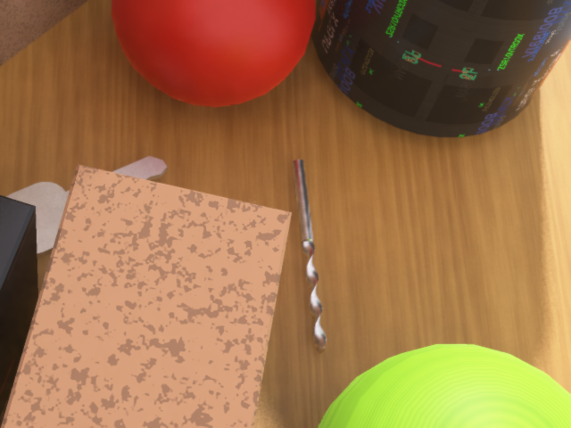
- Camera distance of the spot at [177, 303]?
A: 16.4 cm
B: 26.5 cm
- B
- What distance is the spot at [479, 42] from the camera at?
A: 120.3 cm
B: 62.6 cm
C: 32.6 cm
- C
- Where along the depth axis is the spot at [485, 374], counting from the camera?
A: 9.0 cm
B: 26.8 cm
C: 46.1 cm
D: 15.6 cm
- B
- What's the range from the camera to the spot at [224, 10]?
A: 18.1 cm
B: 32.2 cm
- B
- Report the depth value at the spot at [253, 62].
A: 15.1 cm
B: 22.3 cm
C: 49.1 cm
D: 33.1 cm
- D
